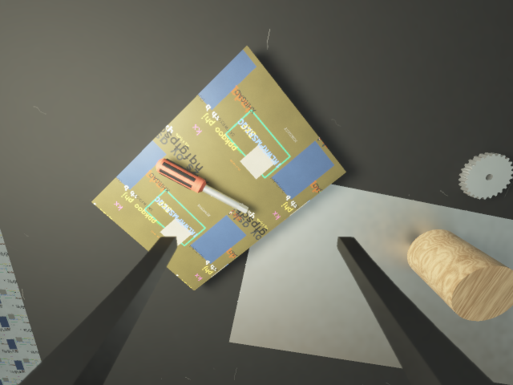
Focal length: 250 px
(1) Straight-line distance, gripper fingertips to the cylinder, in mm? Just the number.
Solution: 208
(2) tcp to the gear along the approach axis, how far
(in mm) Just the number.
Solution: 133
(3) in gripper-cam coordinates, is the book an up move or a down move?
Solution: up
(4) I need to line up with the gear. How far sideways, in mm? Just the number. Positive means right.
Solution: 227
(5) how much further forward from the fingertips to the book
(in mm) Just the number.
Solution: 124
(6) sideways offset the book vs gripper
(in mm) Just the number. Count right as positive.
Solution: -22
